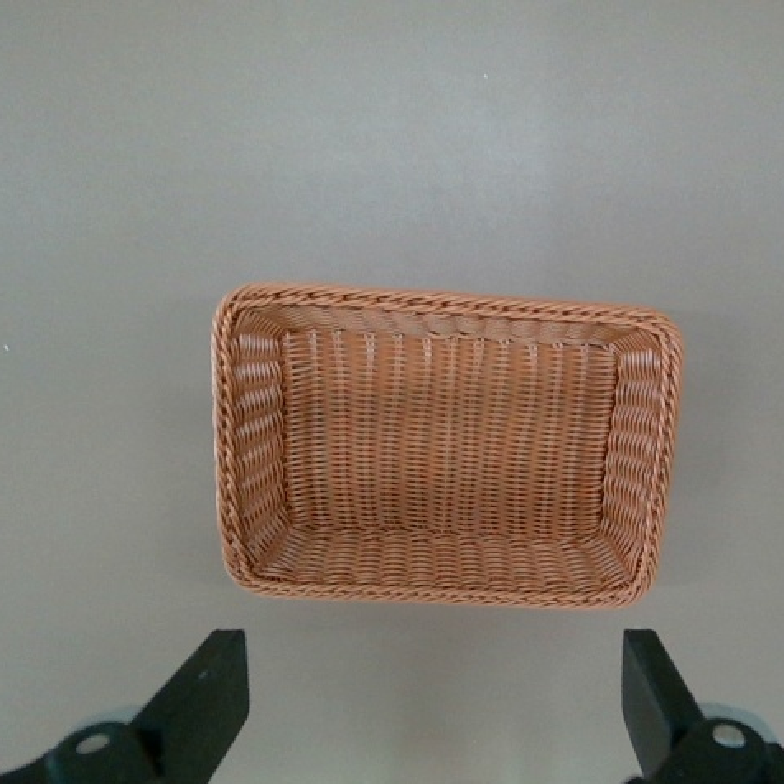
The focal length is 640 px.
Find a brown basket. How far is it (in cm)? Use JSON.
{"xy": [422, 445], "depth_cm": 53.6}
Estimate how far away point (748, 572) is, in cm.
57.9
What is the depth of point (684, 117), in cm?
49.1
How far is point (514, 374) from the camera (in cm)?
52.5
